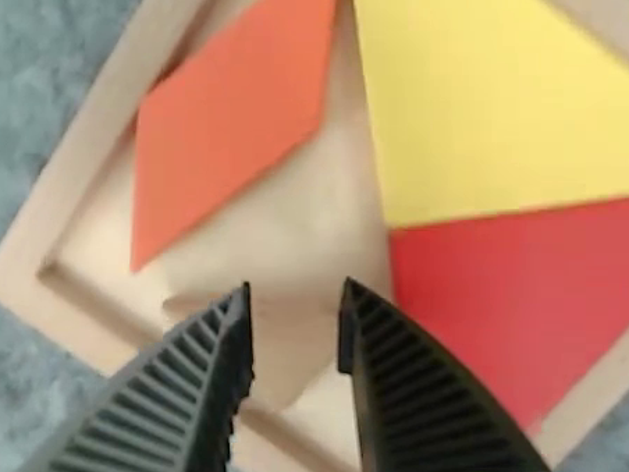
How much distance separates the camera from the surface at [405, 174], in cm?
12.1 centimetres
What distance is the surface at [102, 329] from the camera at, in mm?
132 millimetres
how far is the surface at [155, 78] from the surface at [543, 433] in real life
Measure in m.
0.105 metres
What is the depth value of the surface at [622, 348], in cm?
12.5 centimetres
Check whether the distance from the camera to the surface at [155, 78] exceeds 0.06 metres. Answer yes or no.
Yes
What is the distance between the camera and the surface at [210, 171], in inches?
4.7 inches
